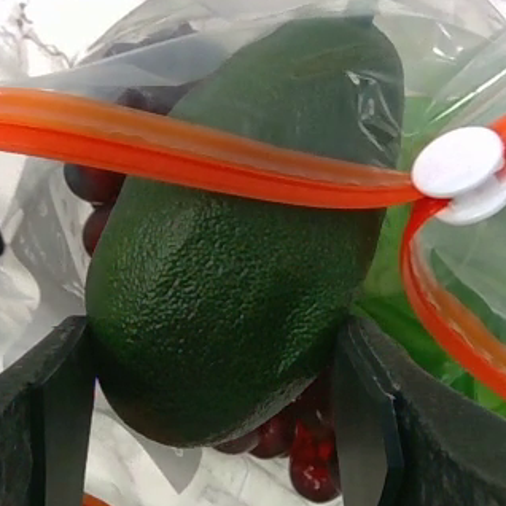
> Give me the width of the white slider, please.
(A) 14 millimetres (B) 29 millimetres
(A) 14 millimetres
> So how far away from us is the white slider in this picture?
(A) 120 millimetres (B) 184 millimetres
(A) 120 millimetres
